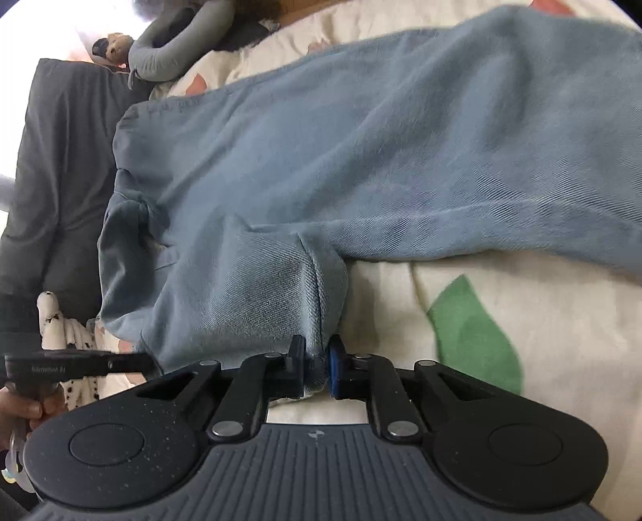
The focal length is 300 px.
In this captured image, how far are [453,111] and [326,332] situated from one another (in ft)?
0.556

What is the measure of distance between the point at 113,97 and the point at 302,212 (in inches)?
27.28

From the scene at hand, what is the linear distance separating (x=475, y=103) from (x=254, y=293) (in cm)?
18.2

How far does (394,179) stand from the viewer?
19.6 centimetres

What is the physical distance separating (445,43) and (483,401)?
0.801ft

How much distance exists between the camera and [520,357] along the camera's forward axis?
123 mm

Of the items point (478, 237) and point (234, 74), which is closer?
point (478, 237)

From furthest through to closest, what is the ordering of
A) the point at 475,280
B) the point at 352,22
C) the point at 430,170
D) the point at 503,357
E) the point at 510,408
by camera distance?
1. the point at 352,22
2. the point at 430,170
3. the point at 475,280
4. the point at 503,357
5. the point at 510,408

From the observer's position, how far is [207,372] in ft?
0.263

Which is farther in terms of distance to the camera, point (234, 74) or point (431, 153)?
point (234, 74)

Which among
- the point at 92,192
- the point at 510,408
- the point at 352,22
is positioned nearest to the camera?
the point at 510,408

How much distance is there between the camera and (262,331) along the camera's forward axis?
0.501 ft

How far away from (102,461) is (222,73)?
59.4 centimetres

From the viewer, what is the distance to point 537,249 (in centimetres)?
11.9

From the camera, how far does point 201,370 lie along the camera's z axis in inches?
3.23

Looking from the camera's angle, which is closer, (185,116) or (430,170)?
(430,170)

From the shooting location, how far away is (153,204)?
448 millimetres

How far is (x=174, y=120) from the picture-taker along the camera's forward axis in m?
0.469

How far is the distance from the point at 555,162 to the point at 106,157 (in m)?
0.837

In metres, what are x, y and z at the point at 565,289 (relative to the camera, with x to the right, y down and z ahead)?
(0.128, 0.012, 0.115)

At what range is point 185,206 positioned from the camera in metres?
0.401

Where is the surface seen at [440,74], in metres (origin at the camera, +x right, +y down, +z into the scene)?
(0.087, -0.136, 0.166)

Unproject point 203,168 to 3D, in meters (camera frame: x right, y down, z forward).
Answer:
(-0.168, -0.144, 0.394)
